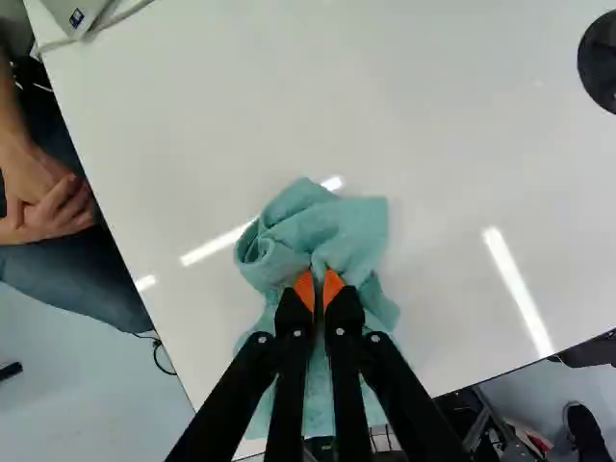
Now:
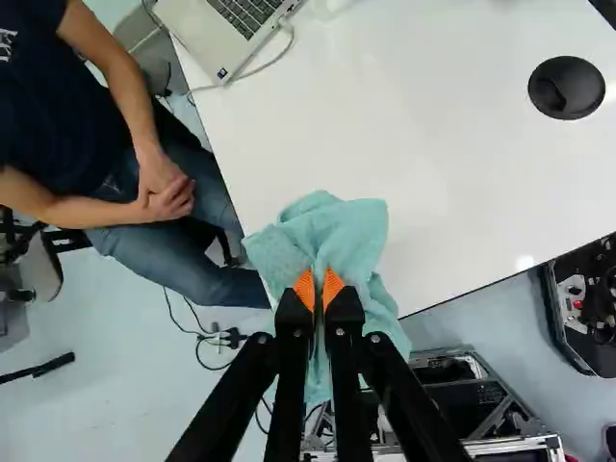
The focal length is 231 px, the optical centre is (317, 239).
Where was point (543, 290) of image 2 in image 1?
hidden
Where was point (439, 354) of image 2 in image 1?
hidden
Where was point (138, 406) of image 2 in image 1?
[99, 414]
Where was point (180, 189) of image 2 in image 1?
[68, 194]
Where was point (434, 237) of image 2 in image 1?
[421, 303]
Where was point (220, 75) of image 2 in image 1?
[74, 22]
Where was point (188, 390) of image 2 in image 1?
[151, 396]
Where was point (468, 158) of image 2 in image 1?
[478, 176]
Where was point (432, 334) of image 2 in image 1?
hidden
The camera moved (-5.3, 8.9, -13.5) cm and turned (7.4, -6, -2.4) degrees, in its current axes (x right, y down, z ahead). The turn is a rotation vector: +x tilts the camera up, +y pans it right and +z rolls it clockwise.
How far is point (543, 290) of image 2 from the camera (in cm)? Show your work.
Match in image 1: hidden, so can't triangulate
Depth ~ 88.4 cm
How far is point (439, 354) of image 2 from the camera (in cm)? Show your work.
Match in image 1: hidden, so can't triangulate
Depth ~ 94.0 cm
